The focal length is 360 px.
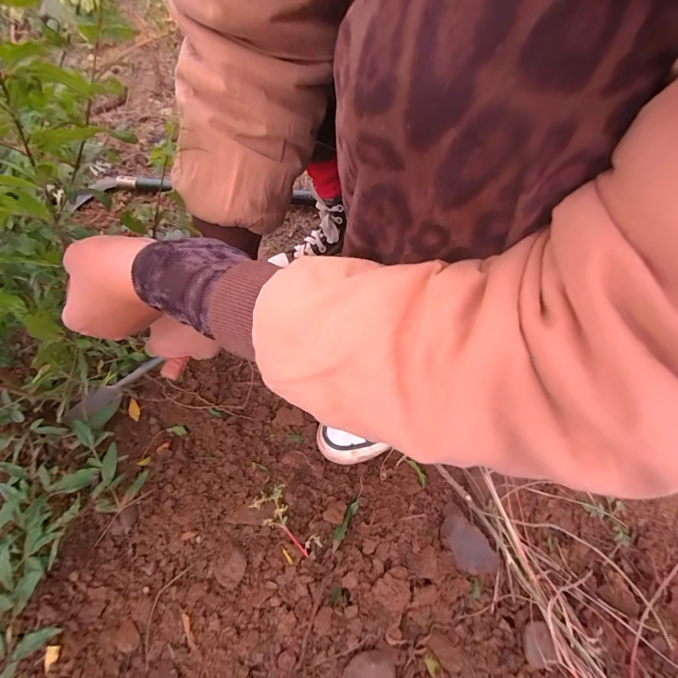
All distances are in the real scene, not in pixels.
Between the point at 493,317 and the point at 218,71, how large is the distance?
0.258m

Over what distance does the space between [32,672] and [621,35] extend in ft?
1.825

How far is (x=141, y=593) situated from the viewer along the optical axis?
0.359m

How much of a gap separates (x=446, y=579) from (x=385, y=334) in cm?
30.5

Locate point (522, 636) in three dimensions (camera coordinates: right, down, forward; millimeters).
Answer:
(153, 249, 304)

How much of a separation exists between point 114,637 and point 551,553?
41.7 centimetres

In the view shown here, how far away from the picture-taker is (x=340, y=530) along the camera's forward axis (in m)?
0.377

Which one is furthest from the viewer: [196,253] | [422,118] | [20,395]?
[20,395]

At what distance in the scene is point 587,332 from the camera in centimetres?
10.0

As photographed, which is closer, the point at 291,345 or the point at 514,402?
the point at 514,402

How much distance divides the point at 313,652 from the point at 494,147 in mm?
395

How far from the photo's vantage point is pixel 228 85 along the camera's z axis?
0.828ft

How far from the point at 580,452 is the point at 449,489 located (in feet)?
1.019

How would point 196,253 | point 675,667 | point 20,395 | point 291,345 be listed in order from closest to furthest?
point 291,345, point 196,253, point 675,667, point 20,395

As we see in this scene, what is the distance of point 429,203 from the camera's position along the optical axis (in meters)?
0.125

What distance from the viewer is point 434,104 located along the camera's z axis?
10.4 centimetres

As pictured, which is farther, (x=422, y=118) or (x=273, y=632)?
(x=273, y=632)

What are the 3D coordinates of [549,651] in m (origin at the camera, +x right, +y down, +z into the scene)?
(0.167, 0.248, 0.289)

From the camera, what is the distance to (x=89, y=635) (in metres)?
0.342

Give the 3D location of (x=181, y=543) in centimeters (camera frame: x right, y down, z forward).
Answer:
(-16.3, 21.2, 37.7)

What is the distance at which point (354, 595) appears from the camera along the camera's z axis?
337 millimetres

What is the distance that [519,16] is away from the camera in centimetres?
8.7

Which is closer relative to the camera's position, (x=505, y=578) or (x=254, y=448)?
(x=505, y=578)
